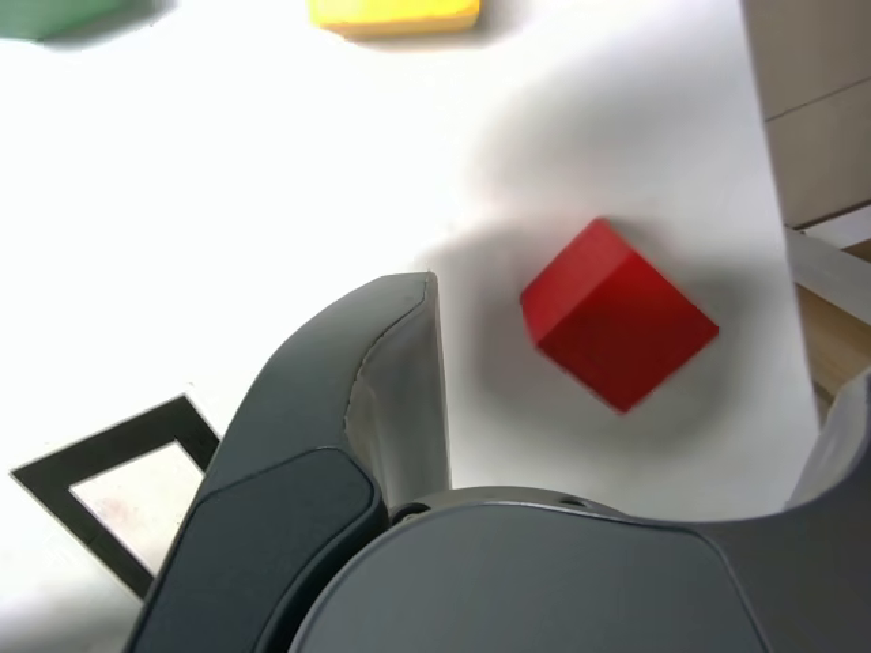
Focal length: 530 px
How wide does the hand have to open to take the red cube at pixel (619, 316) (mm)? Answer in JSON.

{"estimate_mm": 53}

